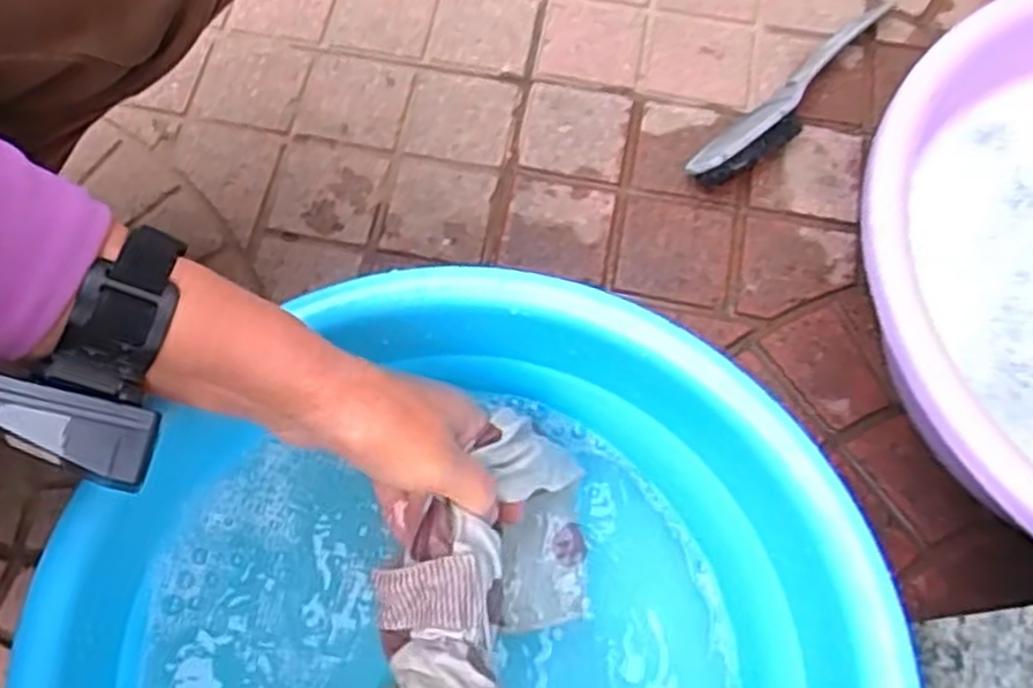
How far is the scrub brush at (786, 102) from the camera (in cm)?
59.7
